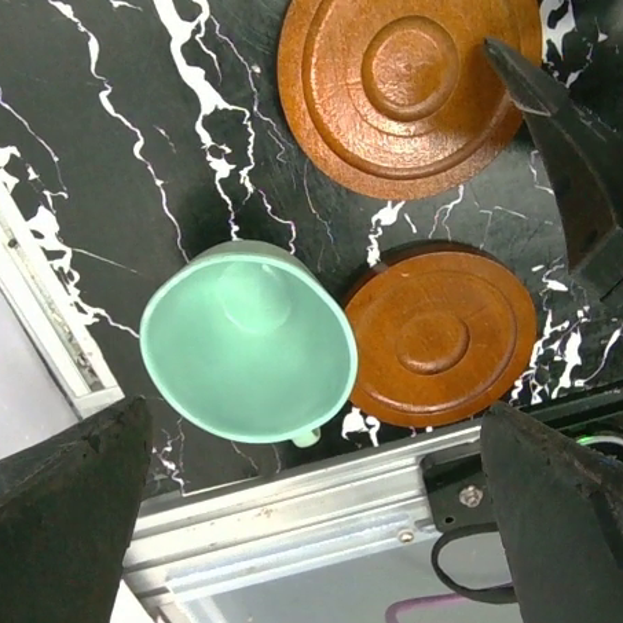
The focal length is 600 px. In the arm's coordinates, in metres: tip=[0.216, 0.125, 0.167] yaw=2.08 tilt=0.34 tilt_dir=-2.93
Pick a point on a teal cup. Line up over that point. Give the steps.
Teal cup: pixel (246, 337)
Where the gripper would land: (291, 250)
Offset right in the image ≈ -0.021 m
Offset up in the image ≈ -0.066 m
Image right, in the arm's axes = (cos(yaw), sin(yaw)) = (cos(2.08), sin(2.08)) = (-0.487, 0.873)
Image up, in the arm's axes = (-sin(yaw), cos(yaw)) = (-0.873, -0.487)
Move = offset right × image right + offset up × image up = -0.021 × (-0.487, 0.873) + (-0.066) × (-0.873, -0.487) = (0.068, 0.014) m
Goal = tip + move = (0.216, 0.125) + (0.068, 0.014) = (0.284, 0.139) m
Length of the move = √(0.068² + 0.014²) = 0.069 m
Already lined up (within 0.02 m)? 0.069 ≥ 0.02, so no
